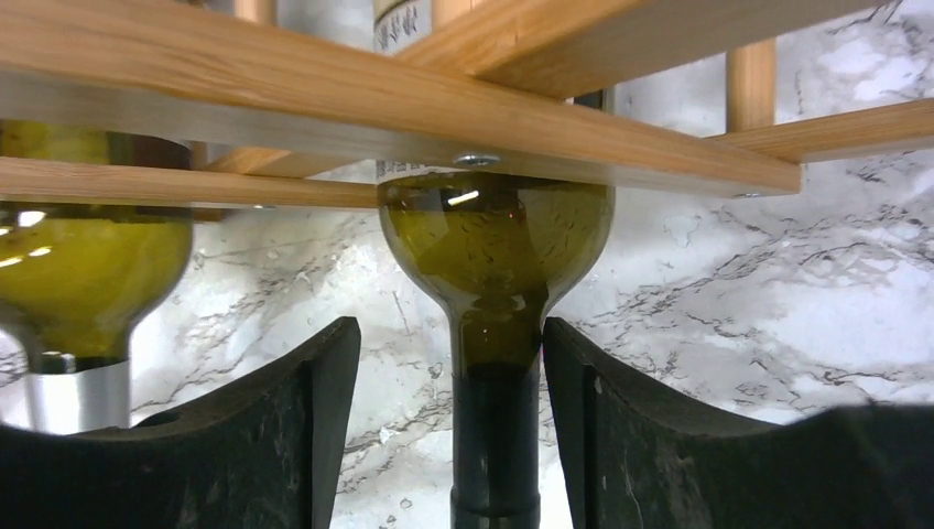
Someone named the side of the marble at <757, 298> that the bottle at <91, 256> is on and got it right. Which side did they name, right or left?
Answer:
left
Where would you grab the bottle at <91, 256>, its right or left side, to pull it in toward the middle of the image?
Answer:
right
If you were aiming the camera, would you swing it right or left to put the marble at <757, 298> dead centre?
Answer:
right
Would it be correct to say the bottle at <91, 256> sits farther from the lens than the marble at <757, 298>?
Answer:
no
